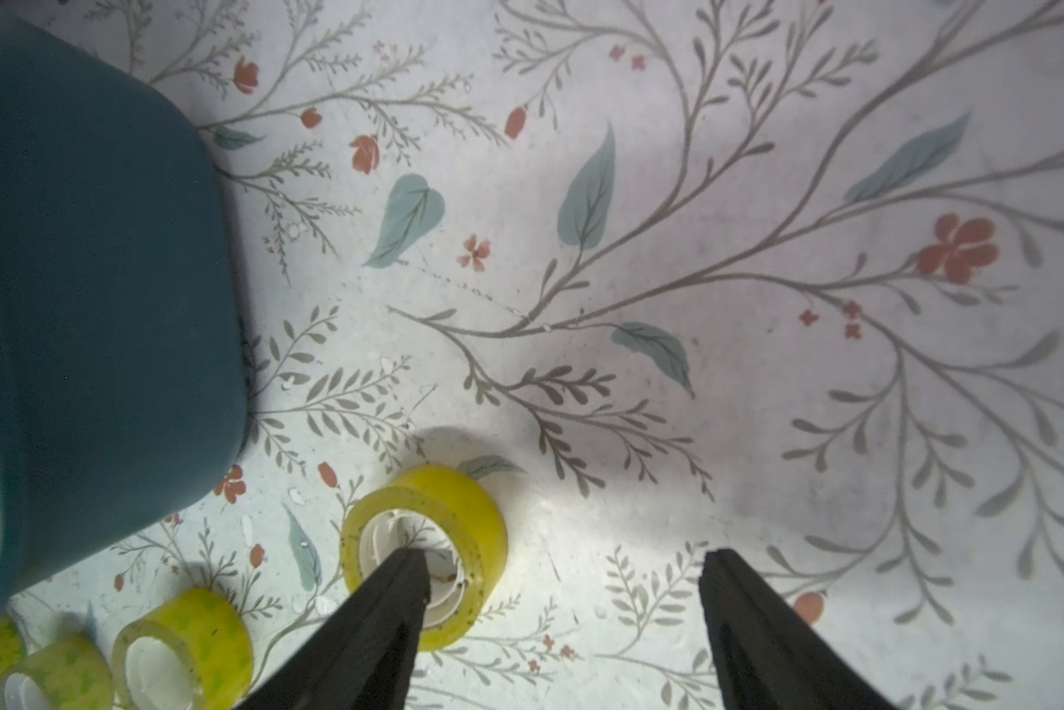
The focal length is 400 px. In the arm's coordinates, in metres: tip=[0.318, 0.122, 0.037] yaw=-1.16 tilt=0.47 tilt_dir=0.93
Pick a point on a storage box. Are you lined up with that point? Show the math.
Storage box: pixel (112, 277)
Going straight down, the gripper lands at: (587, 518)
Offset right in the picture ≈ -0.120 m
Offset up in the picture ≈ 0.068 m
Picture right, in the arm's axes = (cos(yaw), sin(yaw)) = (cos(-1.16), sin(-1.16)) = (0.399, -0.917)
Picture up, in the arm's axes = (-sin(yaw), cos(yaw)) = (0.917, 0.399)
Move = offset right · picture right + offset up · picture up = -0.120 · (0.399, -0.917) + 0.068 · (0.917, 0.399) = (0.014, 0.137) m
Target = tip + move = (0.318, 0.122) + (0.014, 0.137) = (0.332, 0.259) m
Distance to move = √(0.014² + 0.137²) = 0.138 m
Lined up (within 0.02 m)? 0.138 ≥ 0.02, so no
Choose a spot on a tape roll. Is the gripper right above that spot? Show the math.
Tape roll: pixel (443, 493)
Going straight down, the gripper lands at: (587, 518)
Offset right in the picture ≈ -0.043 m
Offset up in the picture ≈ 0.008 m
Picture right, in the arm's axes = (cos(yaw), sin(yaw)) = (cos(-1.16), sin(-1.16)) = (0.399, -0.917)
Picture up, in the arm's axes = (-sin(yaw), cos(yaw)) = (0.917, 0.399)
Move = offset right · picture right + offset up · picture up = -0.043 · (0.399, -0.917) + 0.008 · (0.917, 0.399) = (-0.010, 0.043) m
Target = tip + move = (0.318, 0.122) + (-0.010, 0.043) = (0.308, 0.165) m
Distance to move = √((-0.010)² + 0.043²) = 0.044 m
Lined up (within 0.02 m)? 0.044 ≥ 0.02, so no
